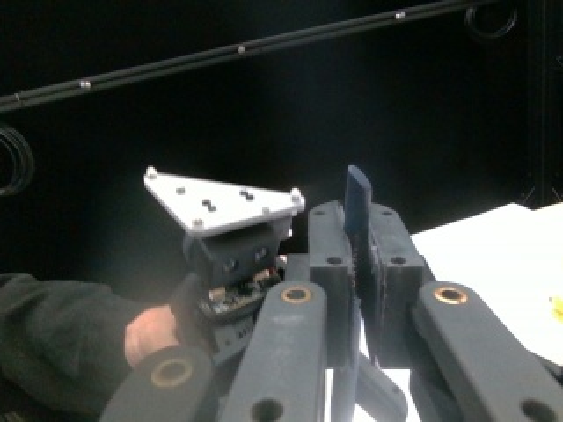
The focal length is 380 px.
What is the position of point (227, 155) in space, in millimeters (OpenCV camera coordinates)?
(-165, -175, 1224)

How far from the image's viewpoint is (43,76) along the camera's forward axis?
1.157 m

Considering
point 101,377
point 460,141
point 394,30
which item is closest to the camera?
point 101,377

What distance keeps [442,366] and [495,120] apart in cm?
138.0

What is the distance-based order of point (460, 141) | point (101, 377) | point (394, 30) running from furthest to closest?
point (460, 141), point (394, 30), point (101, 377)

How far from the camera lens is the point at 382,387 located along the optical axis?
0.535ft

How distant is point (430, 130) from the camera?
1208 mm

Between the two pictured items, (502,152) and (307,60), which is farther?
(502,152)

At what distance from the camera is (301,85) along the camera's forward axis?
1168 millimetres

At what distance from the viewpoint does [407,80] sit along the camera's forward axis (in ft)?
3.814

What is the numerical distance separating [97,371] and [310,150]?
100.1 cm

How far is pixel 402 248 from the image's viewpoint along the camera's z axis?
0.085 meters

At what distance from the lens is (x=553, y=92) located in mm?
1105

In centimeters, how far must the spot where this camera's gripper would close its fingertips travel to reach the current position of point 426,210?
127.7

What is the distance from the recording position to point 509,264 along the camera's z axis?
44.3 cm

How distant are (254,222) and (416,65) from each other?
3.719 feet

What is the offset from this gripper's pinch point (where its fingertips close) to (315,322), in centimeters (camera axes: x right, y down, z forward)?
(-1.3, 1.3, -4.7)

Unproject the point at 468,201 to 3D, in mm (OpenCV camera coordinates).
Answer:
(662, -34, 1291)

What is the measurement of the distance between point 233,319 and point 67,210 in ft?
4.047

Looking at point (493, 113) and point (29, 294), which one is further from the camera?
point (493, 113)

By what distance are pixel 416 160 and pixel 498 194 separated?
34.5cm

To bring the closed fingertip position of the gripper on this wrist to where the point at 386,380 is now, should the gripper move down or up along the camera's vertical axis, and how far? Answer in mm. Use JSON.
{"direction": "down", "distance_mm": 69}

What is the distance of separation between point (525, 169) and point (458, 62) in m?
0.455

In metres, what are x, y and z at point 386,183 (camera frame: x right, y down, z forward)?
(0.352, -0.091, 1.252)

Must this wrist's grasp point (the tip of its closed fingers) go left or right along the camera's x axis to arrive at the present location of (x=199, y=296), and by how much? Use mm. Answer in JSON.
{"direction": "left", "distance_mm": 64}

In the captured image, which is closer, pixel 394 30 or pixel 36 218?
pixel 394 30

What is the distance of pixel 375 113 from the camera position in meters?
1.185
